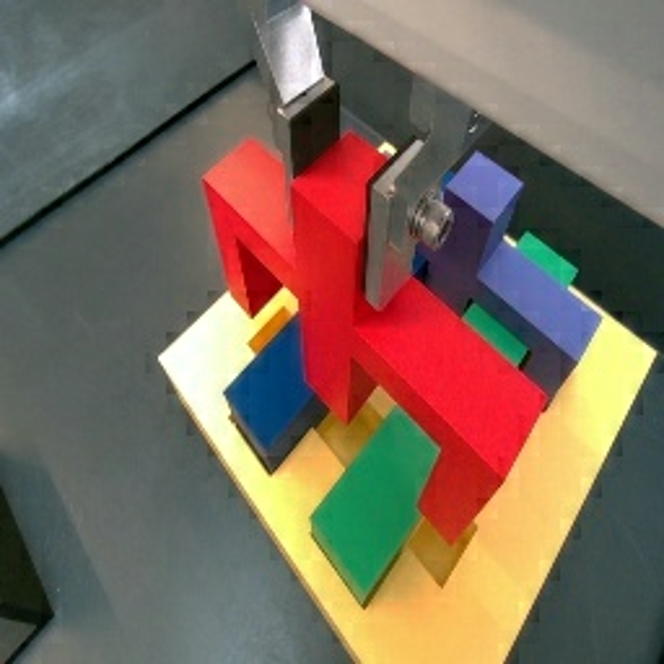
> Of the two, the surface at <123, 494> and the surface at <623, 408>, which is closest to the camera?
surface at <623, 408>
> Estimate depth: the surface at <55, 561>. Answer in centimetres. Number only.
26.6
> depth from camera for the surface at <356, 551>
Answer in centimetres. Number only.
18.8
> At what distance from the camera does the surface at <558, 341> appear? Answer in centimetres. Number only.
21.5
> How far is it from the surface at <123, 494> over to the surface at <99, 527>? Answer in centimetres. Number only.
2.1
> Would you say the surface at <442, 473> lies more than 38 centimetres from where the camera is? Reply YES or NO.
NO
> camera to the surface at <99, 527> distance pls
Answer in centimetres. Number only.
27.4
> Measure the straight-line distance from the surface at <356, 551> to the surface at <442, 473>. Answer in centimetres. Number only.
5.6
